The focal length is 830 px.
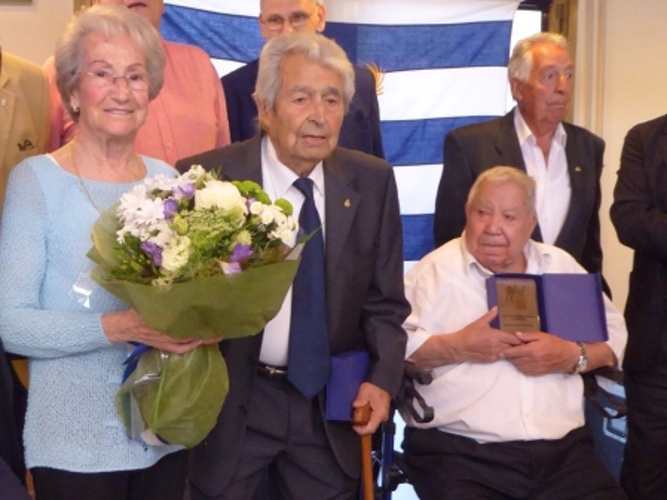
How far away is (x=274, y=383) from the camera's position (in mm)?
2273

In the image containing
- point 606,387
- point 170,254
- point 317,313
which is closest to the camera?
point 170,254

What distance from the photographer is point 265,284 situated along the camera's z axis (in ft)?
5.64

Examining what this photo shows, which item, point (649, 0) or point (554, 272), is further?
point (649, 0)

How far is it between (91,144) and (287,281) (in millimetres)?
589

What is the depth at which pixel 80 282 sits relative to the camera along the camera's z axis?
1825 millimetres

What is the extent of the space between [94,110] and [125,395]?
25.9 inches

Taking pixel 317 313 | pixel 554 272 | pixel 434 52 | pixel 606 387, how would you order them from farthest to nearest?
pixel 434 52 → pixel 606 387 → pixel 554 272 → pixel 317 313

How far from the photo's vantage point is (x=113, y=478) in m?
1.89

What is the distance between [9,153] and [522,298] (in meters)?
1.61

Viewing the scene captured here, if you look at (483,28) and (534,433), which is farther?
(483,28)

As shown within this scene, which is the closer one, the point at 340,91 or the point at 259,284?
the point at 259,284

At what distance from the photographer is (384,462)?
2.81 m

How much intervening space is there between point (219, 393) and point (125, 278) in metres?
0.38

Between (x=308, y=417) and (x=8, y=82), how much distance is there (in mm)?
1287

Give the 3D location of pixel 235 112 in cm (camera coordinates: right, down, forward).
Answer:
(-35, -49, 296)

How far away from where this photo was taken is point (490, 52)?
488cm

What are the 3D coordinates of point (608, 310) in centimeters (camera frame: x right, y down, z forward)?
(93, 21, 296)

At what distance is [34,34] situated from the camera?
13.1 feet

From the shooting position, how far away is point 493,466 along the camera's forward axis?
260 centimetres

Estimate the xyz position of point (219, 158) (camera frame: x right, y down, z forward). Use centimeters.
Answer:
(-32, -25, 228)

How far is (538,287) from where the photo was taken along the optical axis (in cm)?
274

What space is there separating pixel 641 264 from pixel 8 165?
7.60 ft
